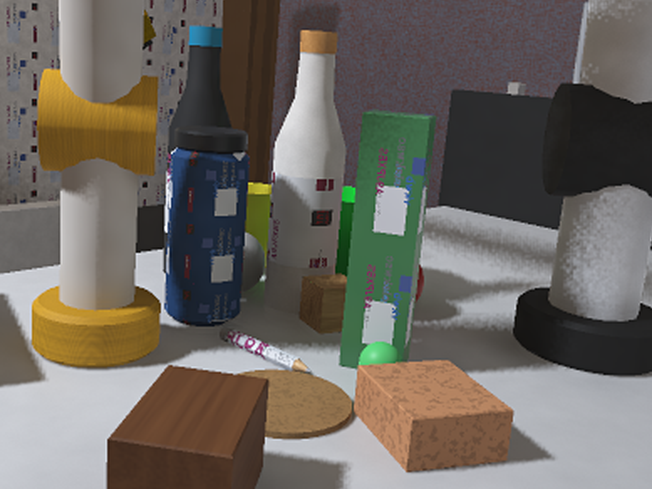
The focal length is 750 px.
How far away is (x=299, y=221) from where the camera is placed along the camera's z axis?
1.998ft

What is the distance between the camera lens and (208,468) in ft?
0.99

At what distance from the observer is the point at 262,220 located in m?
0.73

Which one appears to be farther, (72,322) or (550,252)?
(550,252)

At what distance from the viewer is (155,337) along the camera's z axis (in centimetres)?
51.3

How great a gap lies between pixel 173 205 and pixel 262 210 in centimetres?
17.3

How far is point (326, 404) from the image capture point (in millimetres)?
458

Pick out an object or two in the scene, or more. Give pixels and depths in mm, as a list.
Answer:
- pencil (263, 350): 522 mm
- cube (324, 302): 580 mm
- bottle (305, 180): 601 mm

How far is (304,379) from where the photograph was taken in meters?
0.49

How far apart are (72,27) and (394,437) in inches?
11.86

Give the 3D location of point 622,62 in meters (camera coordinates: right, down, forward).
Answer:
(0.209, -0.129, 0.538)

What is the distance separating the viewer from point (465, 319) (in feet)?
2.15

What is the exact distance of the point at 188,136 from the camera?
542 mm

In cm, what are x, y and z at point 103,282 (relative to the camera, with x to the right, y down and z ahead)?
(-14.8, 2.5, 48.7)

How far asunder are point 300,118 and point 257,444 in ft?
1.02

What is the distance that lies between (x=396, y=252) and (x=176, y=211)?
172 millimetres
